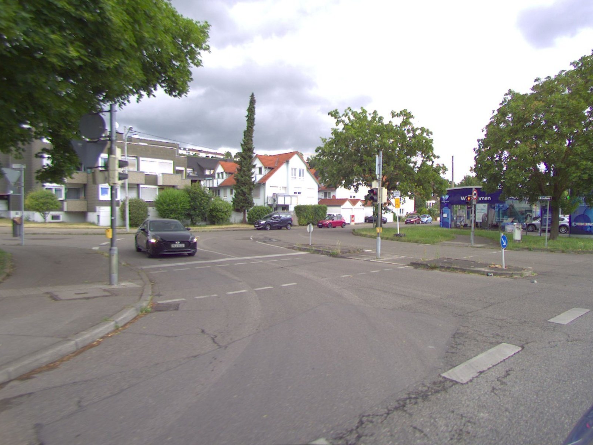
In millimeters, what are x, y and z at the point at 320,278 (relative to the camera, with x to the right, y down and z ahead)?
(626, 1401, 9589)

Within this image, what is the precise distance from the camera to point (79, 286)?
812 cm

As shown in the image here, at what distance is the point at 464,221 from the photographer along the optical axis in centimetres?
4185

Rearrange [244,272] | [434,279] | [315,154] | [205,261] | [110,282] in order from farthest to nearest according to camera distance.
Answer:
[315,154], [205,261], [244,272], [434,279], [110,282]

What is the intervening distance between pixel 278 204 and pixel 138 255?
124 ft

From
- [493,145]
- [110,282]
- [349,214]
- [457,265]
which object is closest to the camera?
[110,282]

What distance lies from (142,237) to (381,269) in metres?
9.86

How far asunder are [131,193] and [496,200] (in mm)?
36617

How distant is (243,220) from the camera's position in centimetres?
4387

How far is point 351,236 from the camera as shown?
2584 cm

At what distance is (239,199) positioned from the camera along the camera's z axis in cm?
4304

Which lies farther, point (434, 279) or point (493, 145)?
point (493, 145)

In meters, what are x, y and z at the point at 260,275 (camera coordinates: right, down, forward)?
(-0.97, 1.39, 10.05)

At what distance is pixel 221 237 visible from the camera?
82.0 ft

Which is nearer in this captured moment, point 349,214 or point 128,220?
point 128,220

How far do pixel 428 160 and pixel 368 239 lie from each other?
13147mm

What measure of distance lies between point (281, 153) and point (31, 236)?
116ft

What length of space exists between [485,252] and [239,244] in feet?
39.9

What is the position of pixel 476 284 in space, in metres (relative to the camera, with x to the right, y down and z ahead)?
(4.34, 1.43, 8.72)

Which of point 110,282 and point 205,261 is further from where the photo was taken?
point 205,261

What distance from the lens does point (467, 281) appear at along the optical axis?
926 cm

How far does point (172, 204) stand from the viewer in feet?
120

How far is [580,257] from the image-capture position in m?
15.0
